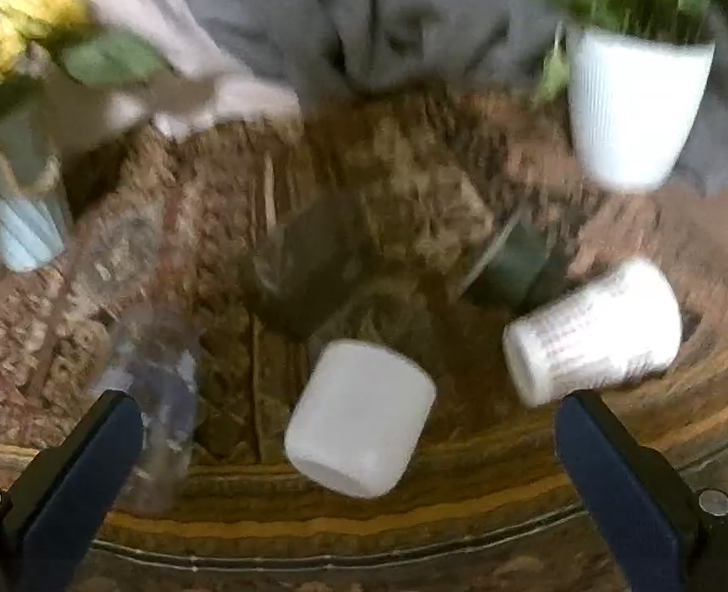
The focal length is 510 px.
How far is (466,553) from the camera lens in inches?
9.59

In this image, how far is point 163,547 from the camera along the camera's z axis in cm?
25.6

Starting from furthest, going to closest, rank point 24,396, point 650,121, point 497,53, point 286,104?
1. point 286,104
2. point 497,53
3. point 650,121
4. point 24,396

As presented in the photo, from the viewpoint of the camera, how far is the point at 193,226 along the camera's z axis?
0.463 metres

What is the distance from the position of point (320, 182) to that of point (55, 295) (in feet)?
0.937

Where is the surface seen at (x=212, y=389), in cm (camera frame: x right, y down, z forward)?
(-10.3, 6.5, 33.4)

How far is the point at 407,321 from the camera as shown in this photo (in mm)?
359

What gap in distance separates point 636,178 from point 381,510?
37.3cm

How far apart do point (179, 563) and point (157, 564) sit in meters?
0.014

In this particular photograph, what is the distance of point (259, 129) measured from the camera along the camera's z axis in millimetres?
539

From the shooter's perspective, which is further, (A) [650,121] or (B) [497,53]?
(B) [497,53]

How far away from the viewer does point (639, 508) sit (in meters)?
0.073

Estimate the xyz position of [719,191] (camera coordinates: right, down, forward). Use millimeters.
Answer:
(364, -96, 414)

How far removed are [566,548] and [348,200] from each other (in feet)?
1.141

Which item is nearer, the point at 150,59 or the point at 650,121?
the point at 650,121

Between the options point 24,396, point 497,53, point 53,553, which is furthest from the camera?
point 497,53

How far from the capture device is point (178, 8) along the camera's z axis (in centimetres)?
46.3

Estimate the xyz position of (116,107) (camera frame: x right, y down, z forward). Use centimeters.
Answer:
(-27.5, -20.6, 48.4)

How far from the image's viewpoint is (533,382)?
0.272m

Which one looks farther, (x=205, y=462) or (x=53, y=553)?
(x=205, y=462)

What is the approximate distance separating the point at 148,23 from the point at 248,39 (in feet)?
0.415

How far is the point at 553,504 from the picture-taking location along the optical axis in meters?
0.255

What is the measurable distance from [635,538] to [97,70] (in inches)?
19.25
